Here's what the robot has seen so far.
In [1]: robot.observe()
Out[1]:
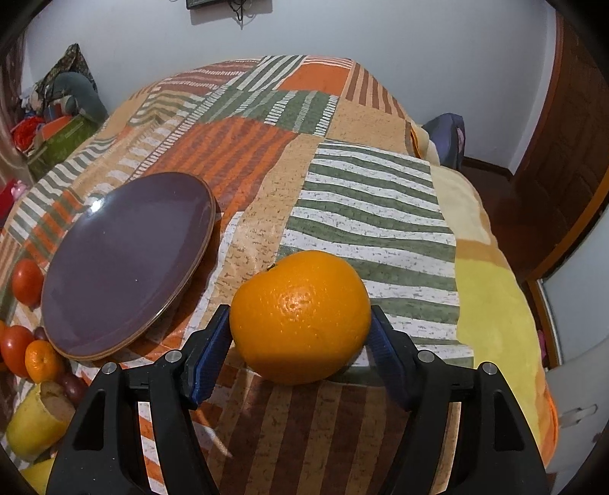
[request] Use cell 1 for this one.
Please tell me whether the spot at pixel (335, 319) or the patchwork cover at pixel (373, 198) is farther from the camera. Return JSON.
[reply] {"result": "patchwork cover at pixel (373, 198)"}
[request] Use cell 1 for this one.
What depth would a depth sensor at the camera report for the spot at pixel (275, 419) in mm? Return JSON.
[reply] {"result_mm": 88}
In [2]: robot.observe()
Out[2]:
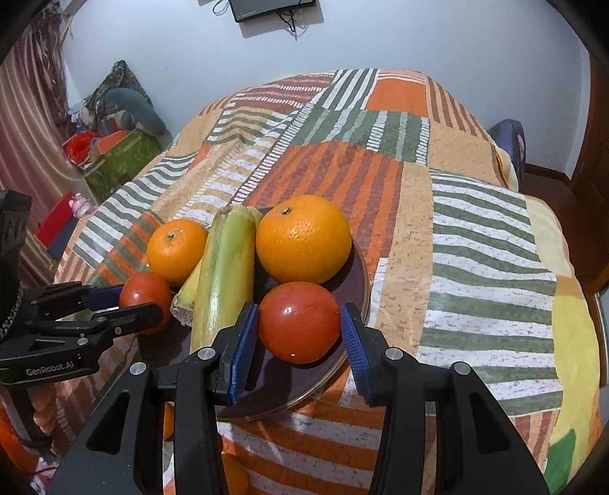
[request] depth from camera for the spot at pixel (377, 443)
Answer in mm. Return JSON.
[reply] {"result_mm": 88}
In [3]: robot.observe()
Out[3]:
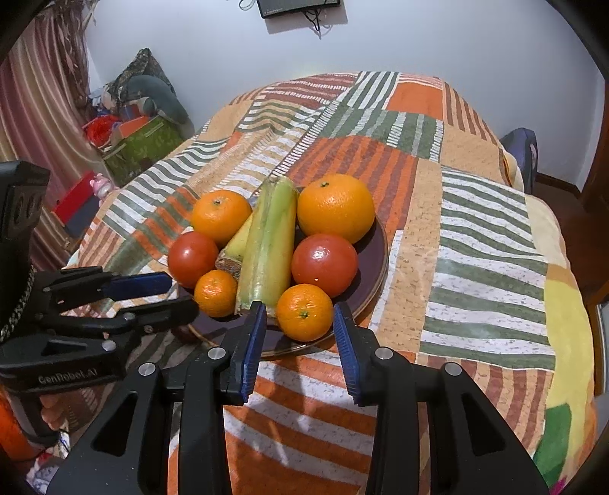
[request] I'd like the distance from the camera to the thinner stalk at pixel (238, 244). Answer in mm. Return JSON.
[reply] {"result_mm": 189}
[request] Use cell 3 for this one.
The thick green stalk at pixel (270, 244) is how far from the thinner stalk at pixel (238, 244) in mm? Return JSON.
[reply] {"result_mm": 42}
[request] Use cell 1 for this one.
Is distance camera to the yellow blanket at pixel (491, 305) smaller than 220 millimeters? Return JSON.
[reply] {"result": true}
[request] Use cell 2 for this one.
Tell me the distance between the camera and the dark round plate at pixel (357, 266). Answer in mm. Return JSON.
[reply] {"result_mm": 157}
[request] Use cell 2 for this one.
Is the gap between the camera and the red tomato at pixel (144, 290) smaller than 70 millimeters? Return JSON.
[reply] {"result": false}
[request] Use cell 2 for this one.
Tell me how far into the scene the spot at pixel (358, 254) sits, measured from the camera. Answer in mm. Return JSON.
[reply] {"result_mm": 162}
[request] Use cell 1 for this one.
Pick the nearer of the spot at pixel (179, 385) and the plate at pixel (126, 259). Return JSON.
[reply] {"result": "spot at pixel (179, 385)"}
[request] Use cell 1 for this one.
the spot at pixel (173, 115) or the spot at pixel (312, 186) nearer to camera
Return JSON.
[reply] {"result": "spot at pixel (312, 186)"}
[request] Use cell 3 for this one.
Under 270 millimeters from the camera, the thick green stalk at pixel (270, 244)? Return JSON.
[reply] {"result": true}
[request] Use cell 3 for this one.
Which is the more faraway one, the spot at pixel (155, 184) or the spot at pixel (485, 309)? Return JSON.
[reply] {"result": "spot at pixel (155, 184)"}
